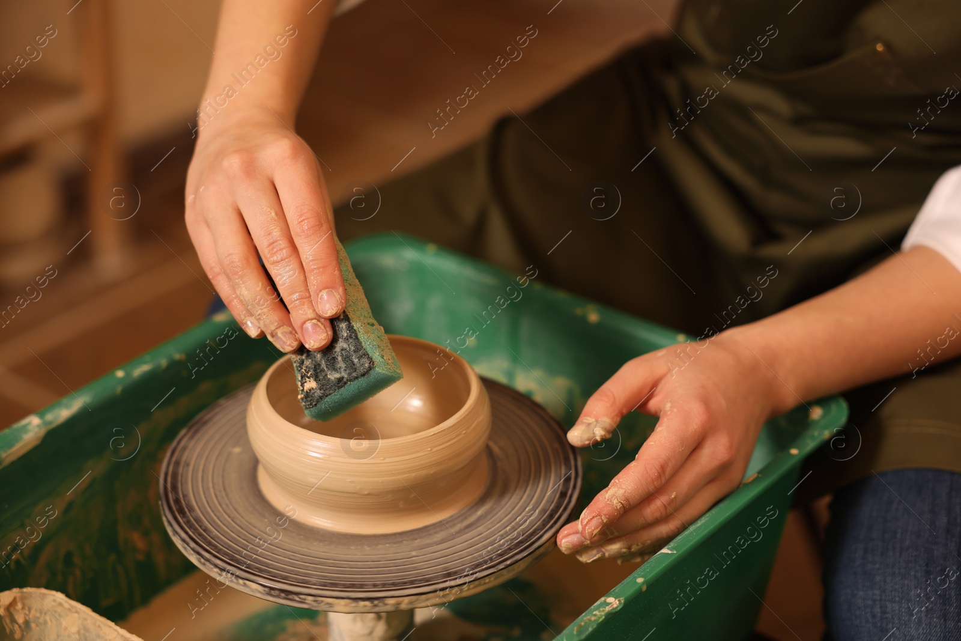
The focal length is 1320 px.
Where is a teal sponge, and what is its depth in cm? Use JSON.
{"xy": [346, 357], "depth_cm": 73.9}
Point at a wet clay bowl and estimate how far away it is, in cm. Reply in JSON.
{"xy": [376, 447], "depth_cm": 73.7}
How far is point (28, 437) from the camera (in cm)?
79.5
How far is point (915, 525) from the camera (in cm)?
80.1
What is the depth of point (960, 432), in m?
0.820
